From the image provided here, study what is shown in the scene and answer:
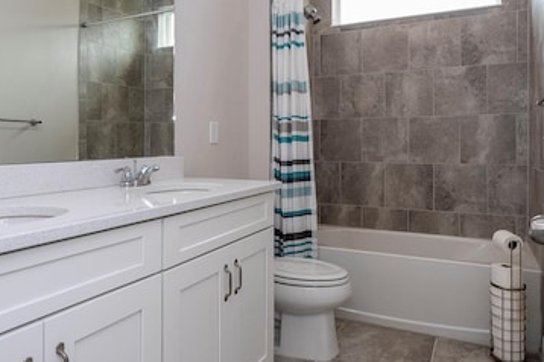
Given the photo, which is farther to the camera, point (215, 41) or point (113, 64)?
point (215, 41)

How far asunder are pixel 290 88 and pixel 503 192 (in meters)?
1.59

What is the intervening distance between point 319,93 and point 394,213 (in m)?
1.08

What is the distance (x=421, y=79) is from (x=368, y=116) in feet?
1.47

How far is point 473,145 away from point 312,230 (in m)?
1.30

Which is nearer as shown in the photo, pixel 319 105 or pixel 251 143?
pixel 251 143

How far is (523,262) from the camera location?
2.43 m

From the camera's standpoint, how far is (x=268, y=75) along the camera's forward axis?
2590mm

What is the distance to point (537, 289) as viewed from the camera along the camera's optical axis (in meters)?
2.29

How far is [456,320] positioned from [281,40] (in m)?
1.87

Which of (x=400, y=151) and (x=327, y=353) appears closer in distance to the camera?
(x=327, y=353)

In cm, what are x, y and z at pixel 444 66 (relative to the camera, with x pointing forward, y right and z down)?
(299, 120, -81)

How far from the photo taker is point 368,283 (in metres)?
2.64

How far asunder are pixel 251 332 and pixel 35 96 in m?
1.20

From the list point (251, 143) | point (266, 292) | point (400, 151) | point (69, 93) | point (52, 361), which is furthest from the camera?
point (400, 151)

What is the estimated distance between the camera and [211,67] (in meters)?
2.25

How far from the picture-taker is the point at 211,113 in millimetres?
2283

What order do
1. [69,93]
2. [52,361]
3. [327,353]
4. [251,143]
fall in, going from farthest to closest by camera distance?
1. [251,143]
2. [327,353]
3. [69,93]
4. [52,361]

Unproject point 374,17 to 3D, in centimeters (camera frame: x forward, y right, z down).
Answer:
(317, 77, -125)

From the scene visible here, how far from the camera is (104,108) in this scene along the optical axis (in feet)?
5.48

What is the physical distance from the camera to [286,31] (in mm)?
2517

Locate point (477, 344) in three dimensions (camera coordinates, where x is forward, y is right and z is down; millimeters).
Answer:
(2423, 1083, 854)

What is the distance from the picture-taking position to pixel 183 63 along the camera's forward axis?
203 cm
